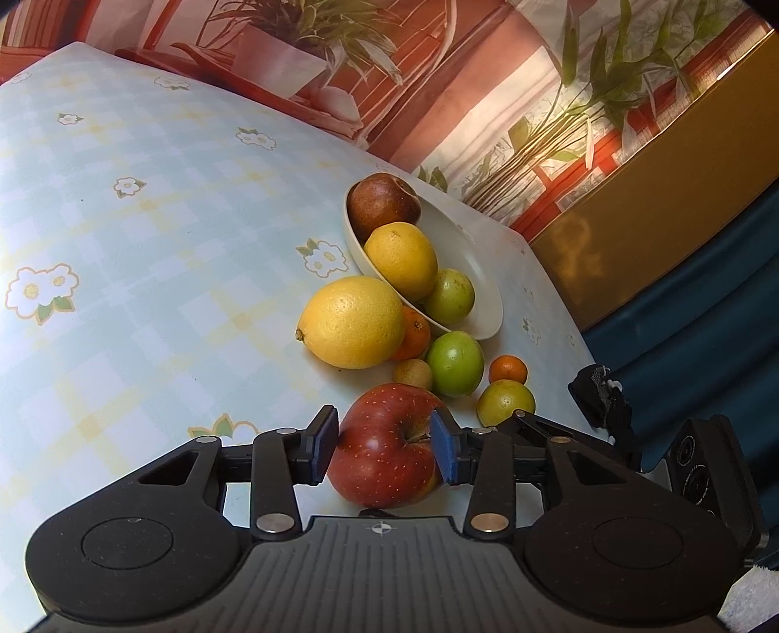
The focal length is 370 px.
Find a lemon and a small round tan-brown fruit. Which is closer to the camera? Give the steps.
Lemon: pixel (353, 324), depth: about 18.1 cm
Small round tan-brown fruit: pixel (415, 372), depth: about 22.1 cm
Compare the depths: 18.1 < 22.1
Closer to the camera: lemon
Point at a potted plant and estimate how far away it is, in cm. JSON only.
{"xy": [290, 40], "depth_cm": 36.4}
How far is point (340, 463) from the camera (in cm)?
12.9
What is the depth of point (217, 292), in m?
0.186
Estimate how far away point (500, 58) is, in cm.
43.2
